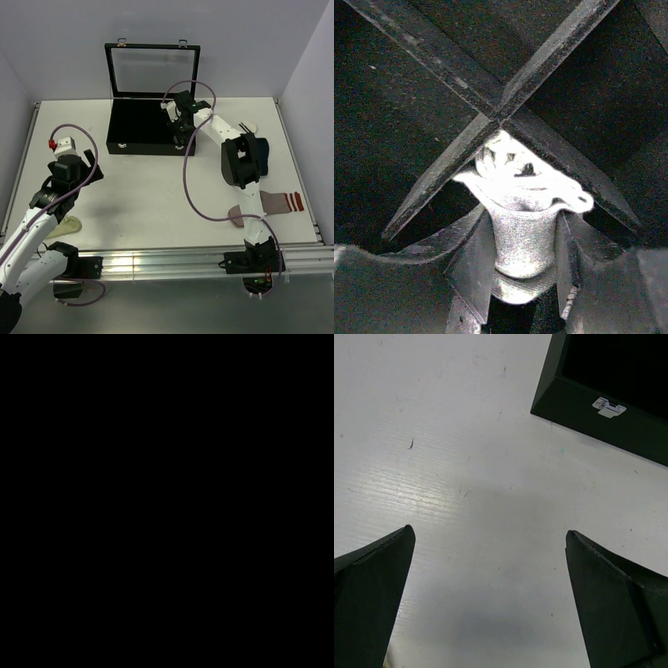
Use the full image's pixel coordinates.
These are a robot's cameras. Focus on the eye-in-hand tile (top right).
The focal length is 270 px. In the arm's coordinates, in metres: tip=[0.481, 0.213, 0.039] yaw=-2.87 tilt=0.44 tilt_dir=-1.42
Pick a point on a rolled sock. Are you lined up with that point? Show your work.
Rolled sock: at (519, 209)
Where the gripper would land: (525, 199)
Offset right in the image ≈ -0.003 m
Offset up in the image ≈ 0.015 m, after correcting for the viewing angle (in raw pixels, the point is below the landing spot)
Image right, in the arm's axes = (cos(yaw), sin(yaw)) = (cos(-2.87), sin(-2.87)) = (-0.963, -0.268)
Image up, in the arm's axes = (-sin(yaw), cos(yaw)) = (0.268, -0.963)
Move = offset right · image right + offset up · image up = -0.003 · (-0.963, -0.268) + 0.015 · (0.268, -0.963) = (0.007, -0.014) m
Goal = tip + move = (0.481, 0.213) + (0.007, -0.014) = (0.488, 0.199) m
Distance to move = √(0.007² + (-0.014)²) = 0.016 m
Lined up (within 0.02 m)? 0.016 < 0.02, so yes
